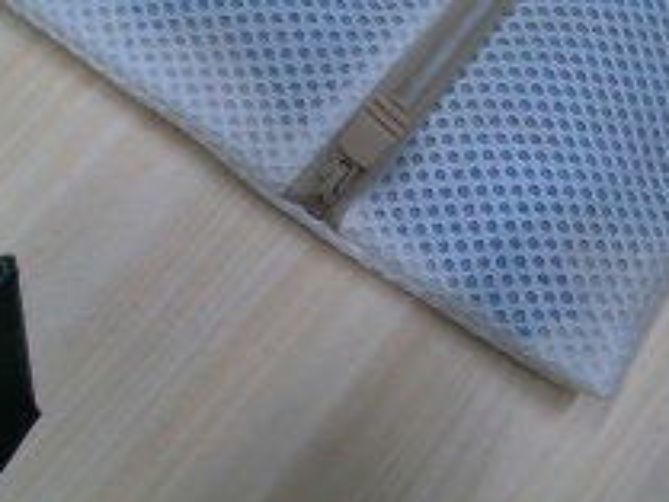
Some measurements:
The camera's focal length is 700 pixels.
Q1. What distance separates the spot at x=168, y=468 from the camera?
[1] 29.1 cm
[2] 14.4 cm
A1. [2]

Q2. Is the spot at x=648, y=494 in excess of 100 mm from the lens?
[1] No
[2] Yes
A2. [2]

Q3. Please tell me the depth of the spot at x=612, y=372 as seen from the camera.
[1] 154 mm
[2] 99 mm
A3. [1]

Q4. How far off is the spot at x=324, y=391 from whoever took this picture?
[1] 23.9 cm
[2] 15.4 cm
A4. [2]

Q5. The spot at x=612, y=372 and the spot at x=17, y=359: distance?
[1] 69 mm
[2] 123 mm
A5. [2]

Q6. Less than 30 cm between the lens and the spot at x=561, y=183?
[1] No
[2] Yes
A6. [2]

